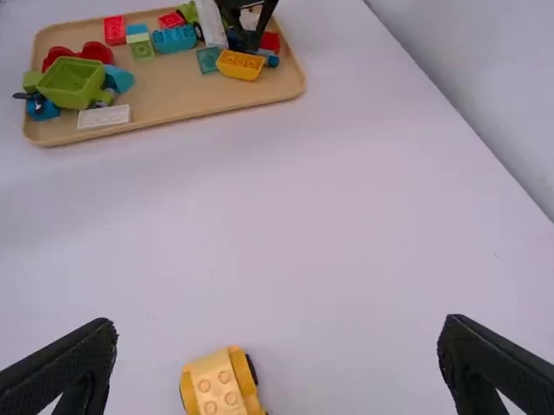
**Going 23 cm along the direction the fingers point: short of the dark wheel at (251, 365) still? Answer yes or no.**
No

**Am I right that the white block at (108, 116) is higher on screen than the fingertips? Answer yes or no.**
Yes.

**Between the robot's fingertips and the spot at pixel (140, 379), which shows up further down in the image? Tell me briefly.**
The spot at pixel (140, 379) is further down in the image.

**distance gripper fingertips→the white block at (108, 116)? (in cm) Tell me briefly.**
43 cm from the fingertips.

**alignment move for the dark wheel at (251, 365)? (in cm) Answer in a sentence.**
Shift 2 cm left and 17 cm down.

